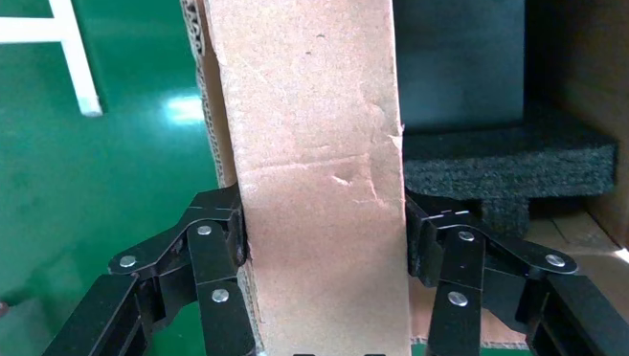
the surface at [323, 324] vs the surface at [553, 127] closest ... the surface at [323, 324]
lens-to-surface at [605, 233] distance ... 40 cm
Euclidean distance the surface at [132, 259] to the surface at [303, 211] ... 6 cm
